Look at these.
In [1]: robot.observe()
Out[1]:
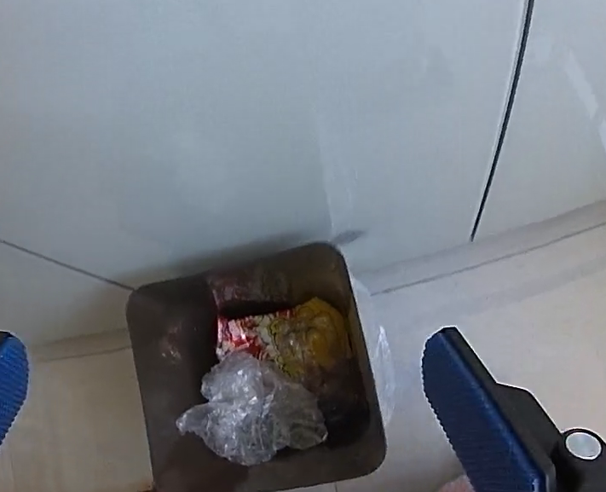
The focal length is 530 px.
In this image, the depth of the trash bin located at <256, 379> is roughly 49.8 cm.
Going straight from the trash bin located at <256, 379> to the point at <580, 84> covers 37.9 cm.
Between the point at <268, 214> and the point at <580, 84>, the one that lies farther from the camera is the point at <268, 214>.
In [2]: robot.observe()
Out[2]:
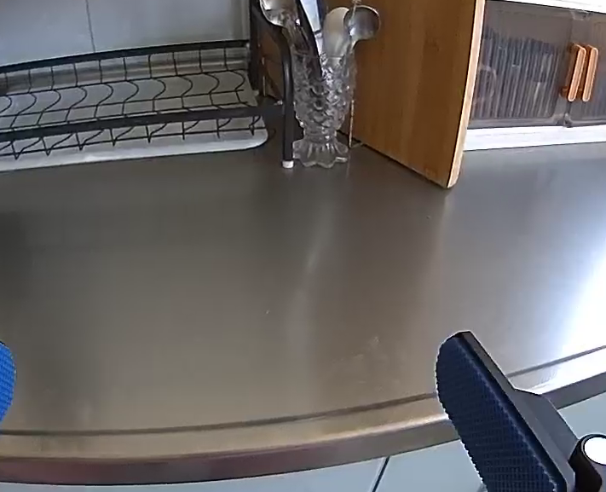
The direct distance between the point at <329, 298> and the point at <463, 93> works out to 23.6 cm.
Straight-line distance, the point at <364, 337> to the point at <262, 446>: 11.4 cm.
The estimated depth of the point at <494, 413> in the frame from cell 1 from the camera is 8.5 cm.
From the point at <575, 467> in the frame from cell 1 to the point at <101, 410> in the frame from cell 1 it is 83.6 cm.
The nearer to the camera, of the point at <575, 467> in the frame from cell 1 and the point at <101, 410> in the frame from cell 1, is the point at <575, 467> in the frame from cell 1.
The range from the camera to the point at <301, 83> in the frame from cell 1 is 23.9 cm.
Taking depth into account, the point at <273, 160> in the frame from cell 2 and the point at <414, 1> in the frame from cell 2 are 23.0 cm apart.
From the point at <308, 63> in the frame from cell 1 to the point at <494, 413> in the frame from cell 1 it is 18.1 cm.
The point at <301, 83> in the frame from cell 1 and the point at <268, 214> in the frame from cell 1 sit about 16.7 cm from each other.
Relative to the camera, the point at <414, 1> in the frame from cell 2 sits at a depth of 46.4 cm.
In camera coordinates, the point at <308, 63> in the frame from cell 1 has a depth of 22.5 cm.
